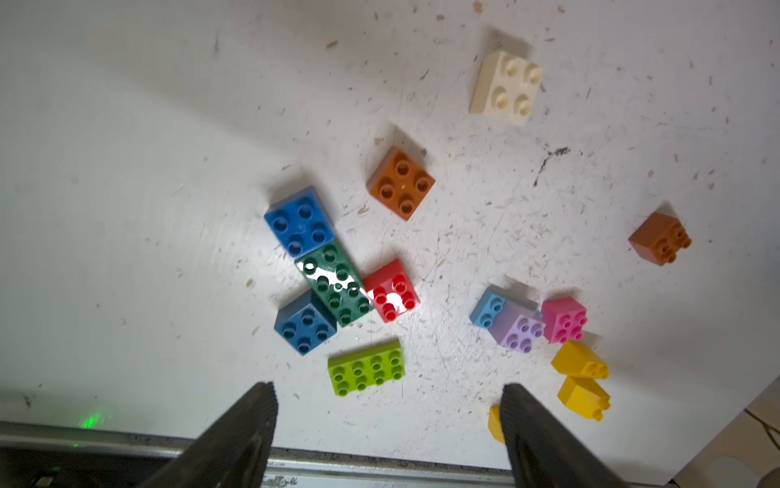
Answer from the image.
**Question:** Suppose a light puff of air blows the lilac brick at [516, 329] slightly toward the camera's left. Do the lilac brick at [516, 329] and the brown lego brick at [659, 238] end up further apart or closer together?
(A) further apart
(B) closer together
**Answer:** A

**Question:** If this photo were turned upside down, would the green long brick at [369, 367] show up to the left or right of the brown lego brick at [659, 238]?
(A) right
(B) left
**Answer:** A

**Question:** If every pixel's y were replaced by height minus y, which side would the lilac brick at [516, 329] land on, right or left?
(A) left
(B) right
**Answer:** B

